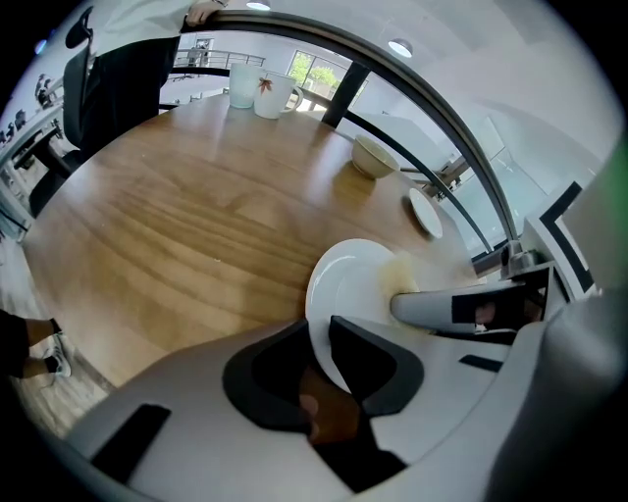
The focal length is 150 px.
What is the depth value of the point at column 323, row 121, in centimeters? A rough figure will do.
41

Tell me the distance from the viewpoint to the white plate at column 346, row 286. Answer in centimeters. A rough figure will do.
14

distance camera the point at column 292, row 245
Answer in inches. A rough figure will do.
5

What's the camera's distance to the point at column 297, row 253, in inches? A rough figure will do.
5

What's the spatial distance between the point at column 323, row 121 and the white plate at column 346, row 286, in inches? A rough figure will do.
22

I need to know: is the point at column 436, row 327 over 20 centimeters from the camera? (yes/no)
No.

